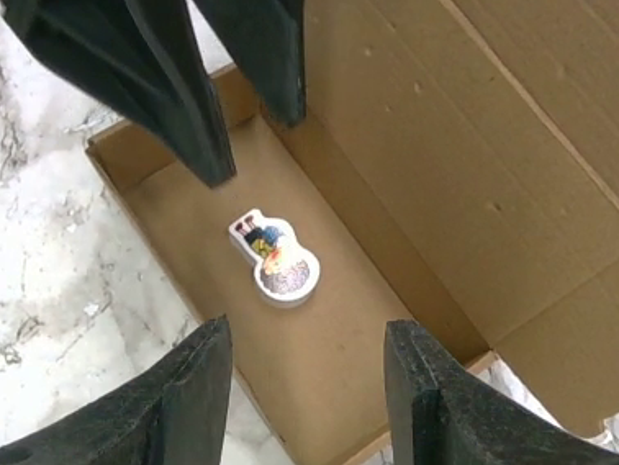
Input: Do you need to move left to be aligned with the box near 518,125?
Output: no
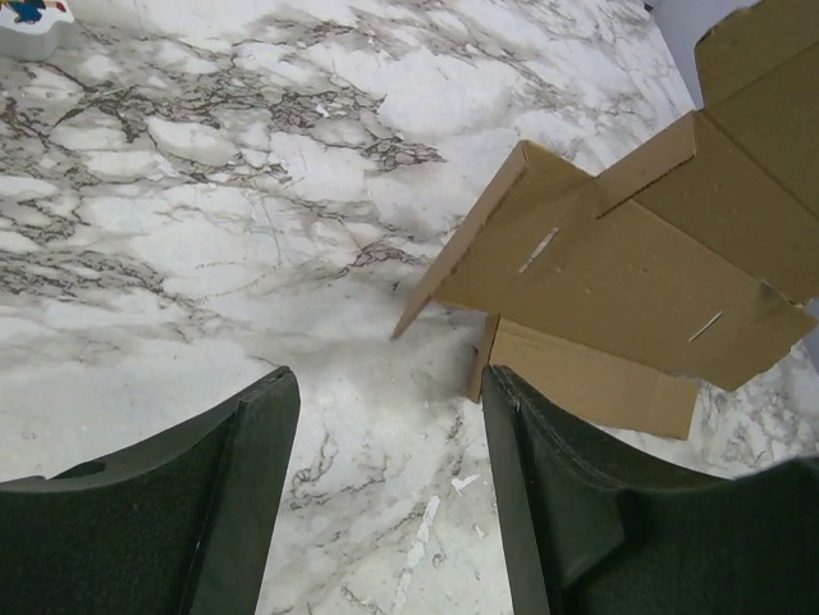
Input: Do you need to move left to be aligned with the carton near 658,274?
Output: no
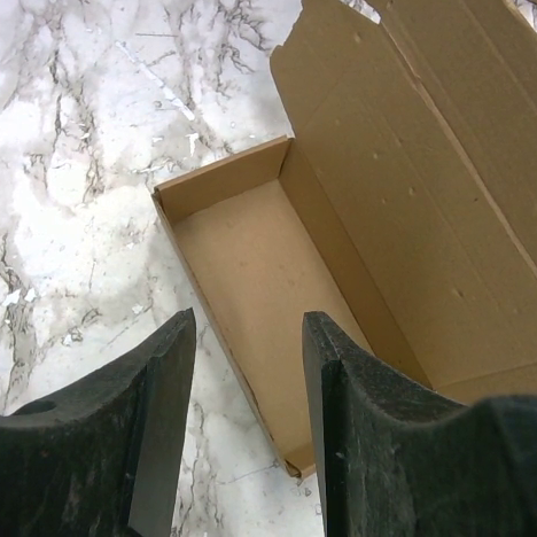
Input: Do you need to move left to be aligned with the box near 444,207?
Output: no
